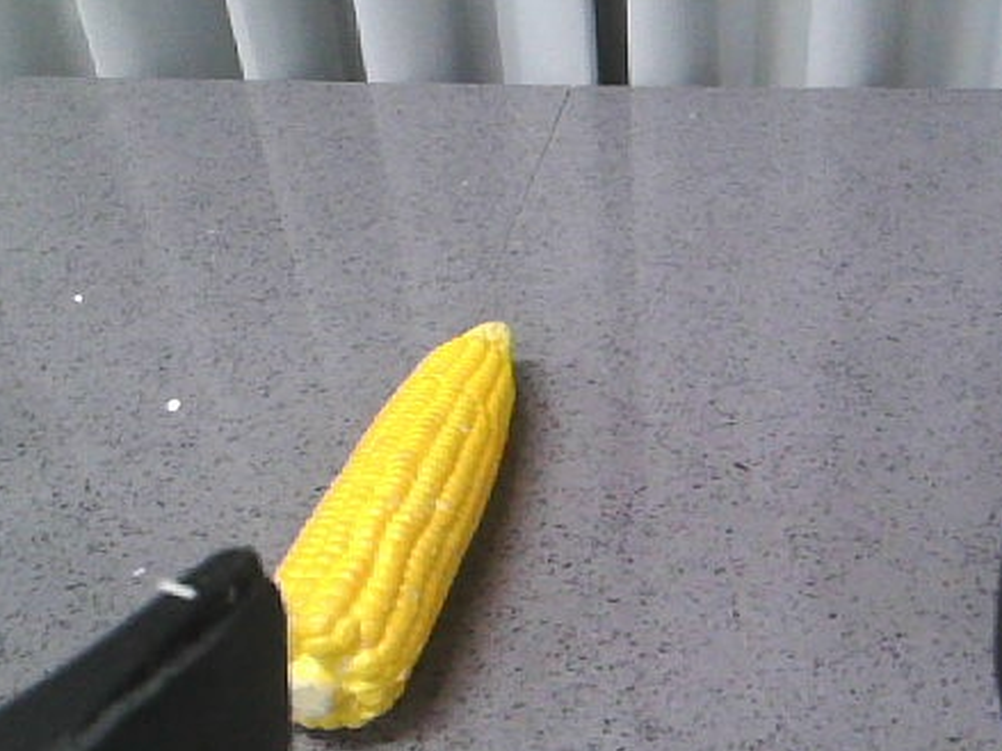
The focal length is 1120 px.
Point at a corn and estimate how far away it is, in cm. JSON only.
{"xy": [409, 512], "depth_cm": 33.6}
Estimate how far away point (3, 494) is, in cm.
41.6
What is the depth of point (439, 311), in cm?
51.2
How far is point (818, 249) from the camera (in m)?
0.546
